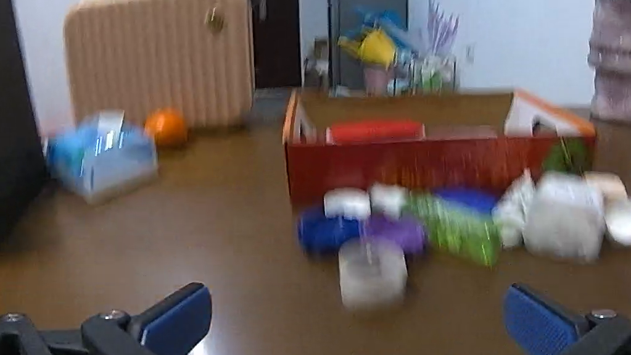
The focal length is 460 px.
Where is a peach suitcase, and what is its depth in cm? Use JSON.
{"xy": [159, 57], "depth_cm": 62.8}
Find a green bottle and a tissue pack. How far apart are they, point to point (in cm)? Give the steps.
Green bottle: at (454, 226), depth ≈ 34.9 cm
Tissue pack: at (104, 157), depth ≈ 46.3 cm
Gap in the image plane ≈ 36.5 cm
Depth gap = 46.3 - 34.9 = 11.4 cm
Distance = sqrt(gap in the image plane^2 + depth gap^2) = sqrt(36.5^2 + 11.4^2) = 38.2 cm
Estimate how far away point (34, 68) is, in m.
2.405
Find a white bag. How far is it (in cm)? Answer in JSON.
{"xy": [560, 224], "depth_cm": 33.6}
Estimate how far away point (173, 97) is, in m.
0.652
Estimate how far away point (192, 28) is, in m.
0.624
